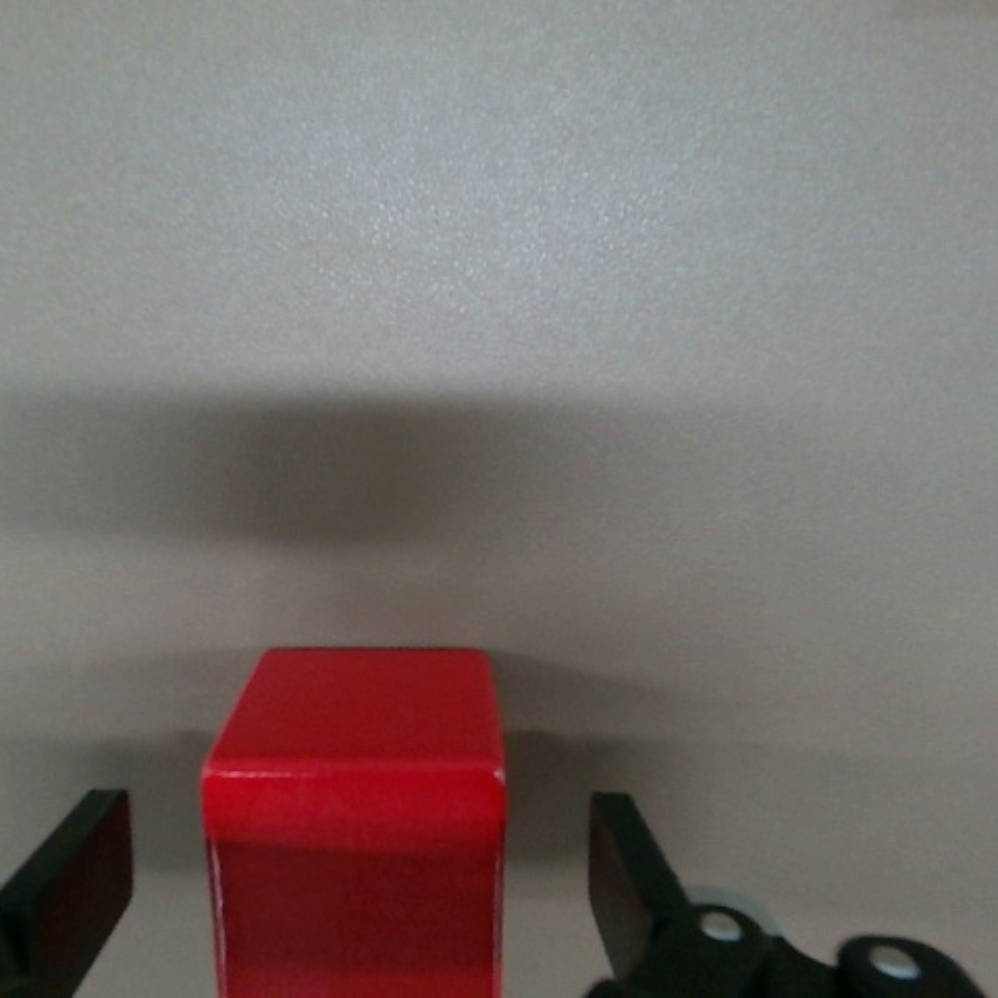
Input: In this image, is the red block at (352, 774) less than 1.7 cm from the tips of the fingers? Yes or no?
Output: no
